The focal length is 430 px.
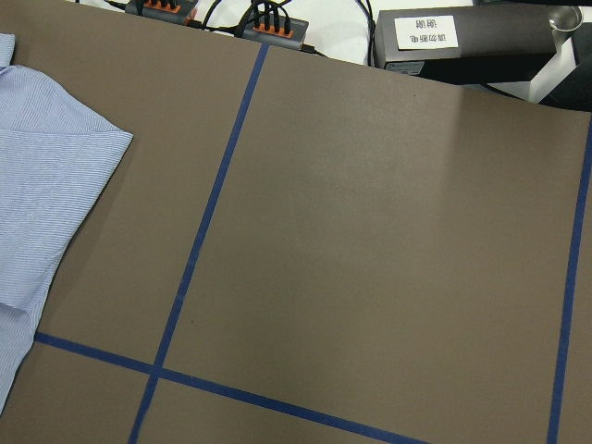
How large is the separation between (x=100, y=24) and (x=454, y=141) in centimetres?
46.2

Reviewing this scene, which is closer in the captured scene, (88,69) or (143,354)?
(143,354)

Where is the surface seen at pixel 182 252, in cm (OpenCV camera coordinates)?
(-12.6, 3.5, 46.9)

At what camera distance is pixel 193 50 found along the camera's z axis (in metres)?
0.53

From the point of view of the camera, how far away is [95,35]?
21.13 inches

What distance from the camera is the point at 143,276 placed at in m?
0.46

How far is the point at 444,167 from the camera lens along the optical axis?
48.9 centimetres

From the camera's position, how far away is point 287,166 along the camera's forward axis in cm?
49.2

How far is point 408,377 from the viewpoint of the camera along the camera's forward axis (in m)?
0.44

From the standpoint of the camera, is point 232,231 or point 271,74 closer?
point 232,231

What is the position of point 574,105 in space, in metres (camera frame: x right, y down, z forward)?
(0.375, -0.155, 0.575)

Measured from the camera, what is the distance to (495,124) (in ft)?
1.64

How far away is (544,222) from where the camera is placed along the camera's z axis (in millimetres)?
473

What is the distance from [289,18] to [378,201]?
12.88 inches

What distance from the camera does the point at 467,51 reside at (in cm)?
56.4

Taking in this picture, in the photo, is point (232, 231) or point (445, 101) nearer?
point (232, 231)

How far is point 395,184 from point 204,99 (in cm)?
24.7

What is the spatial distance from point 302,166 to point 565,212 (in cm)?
29.8

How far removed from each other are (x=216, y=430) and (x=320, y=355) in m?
0.13

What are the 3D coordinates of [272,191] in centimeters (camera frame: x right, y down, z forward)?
(-2.8, -3.3, 48.5)

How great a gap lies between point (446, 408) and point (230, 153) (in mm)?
357
